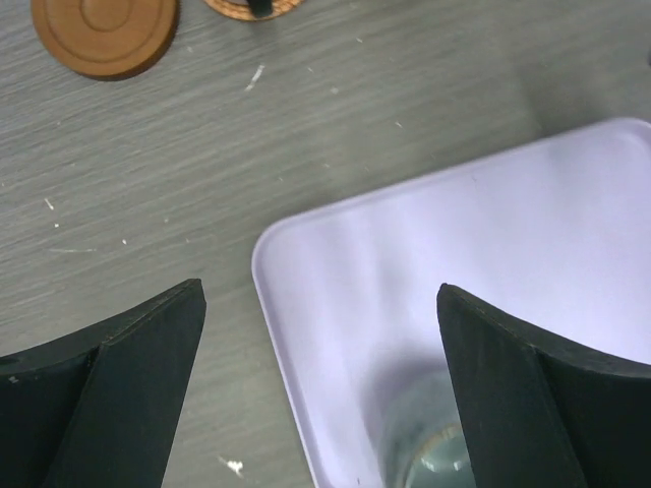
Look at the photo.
**Along the viewing direction, how far away is the spot at pixel (357, 189)? Reply in plain English.**
It's roughly 29.6 cm from the lens.

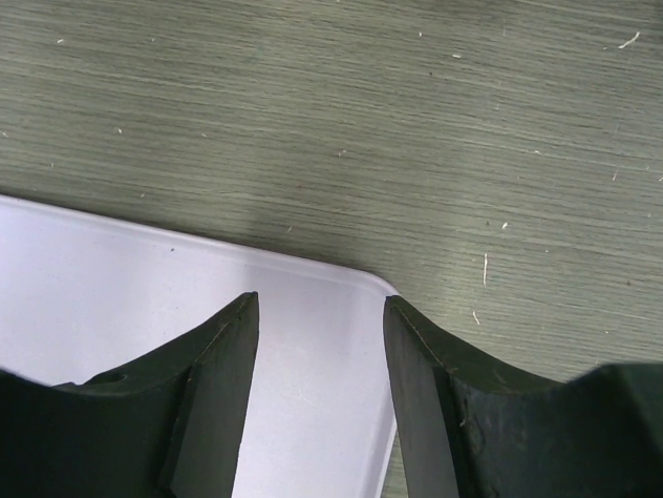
**Along the viewing direction, how far away is the spot at pixel (488, 170)? Reply in plain English.**
It's roughly 21.6 cm from the lens.

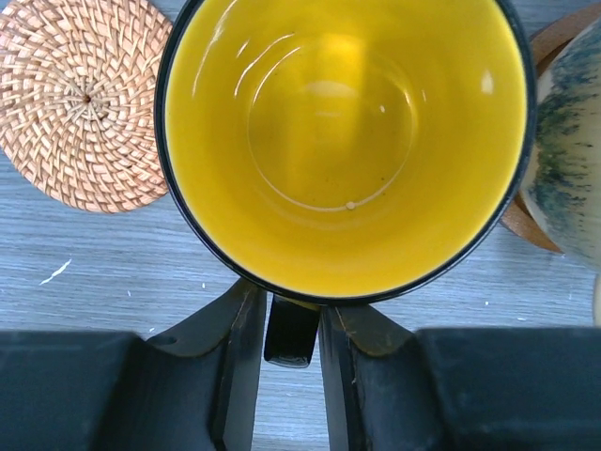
**Along the viewing direction, how far away is the spot at pixel (321, 165)? Reply in plain English.**
It's roughly 13.0 cm from the lens.

